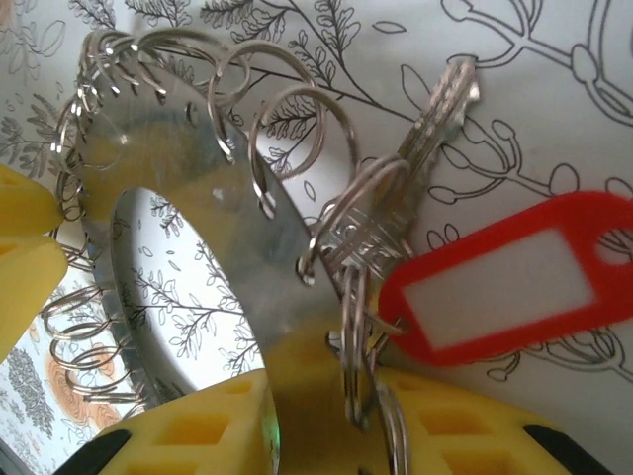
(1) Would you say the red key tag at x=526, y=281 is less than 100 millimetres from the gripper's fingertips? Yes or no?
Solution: Yes
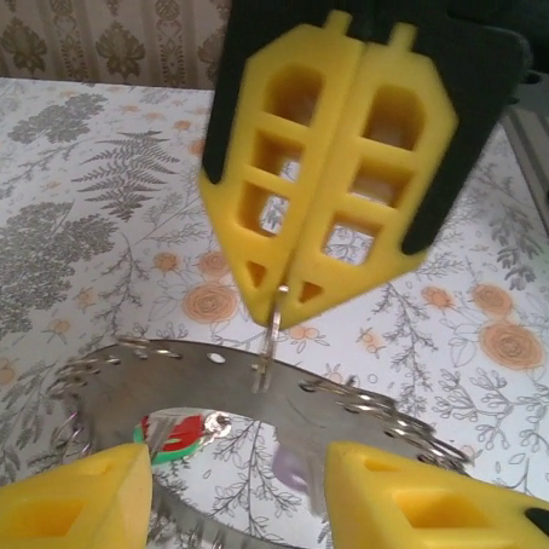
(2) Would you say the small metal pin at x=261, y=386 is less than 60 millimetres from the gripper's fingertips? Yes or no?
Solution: Yes
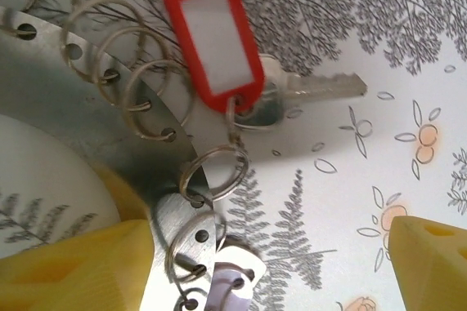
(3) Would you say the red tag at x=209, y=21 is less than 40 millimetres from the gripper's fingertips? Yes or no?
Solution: No
